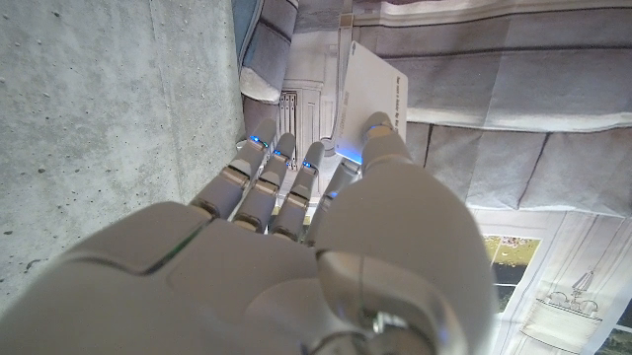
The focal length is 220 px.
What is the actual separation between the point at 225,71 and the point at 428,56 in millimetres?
453

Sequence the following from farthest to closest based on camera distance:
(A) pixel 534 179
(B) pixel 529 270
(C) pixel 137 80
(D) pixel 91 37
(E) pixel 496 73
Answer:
(B) pixel 529 270 → (A) pixel 534 179 → (E) pixel 496 73 → (C) pixel 137 80 → (D) pixel 91 37

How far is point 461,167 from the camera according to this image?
0.454 metres

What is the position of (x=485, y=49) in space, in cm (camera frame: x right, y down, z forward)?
(30.0, -22.4, 39.3)

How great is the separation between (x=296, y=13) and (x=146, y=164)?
396 millimetres

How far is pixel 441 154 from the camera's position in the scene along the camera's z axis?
1.549 feet

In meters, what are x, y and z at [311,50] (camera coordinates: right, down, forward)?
(-0.014, -0.266, 0.470)

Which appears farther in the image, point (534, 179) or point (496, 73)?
point (534, 179)

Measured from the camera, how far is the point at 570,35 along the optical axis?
35.2cm

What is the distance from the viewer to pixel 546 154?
408 millimetres

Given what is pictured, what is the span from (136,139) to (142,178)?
0.063 m

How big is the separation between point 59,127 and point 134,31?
16.3cm

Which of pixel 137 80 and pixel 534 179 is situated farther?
pixel 534 179

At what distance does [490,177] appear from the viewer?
1.434ft

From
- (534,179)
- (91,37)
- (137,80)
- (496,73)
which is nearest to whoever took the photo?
(91,37)

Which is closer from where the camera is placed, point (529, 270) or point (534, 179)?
point (534, 179)

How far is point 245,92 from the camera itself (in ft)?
1.673

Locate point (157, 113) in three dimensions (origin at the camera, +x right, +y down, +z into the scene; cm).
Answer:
(-28.1, -11.5, 38.3)

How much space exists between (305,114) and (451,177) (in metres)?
0.347

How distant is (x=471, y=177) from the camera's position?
44.8 cm

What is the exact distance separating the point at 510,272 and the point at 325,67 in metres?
0.613

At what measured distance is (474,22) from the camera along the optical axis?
39.3cm

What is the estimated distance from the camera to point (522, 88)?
385mm
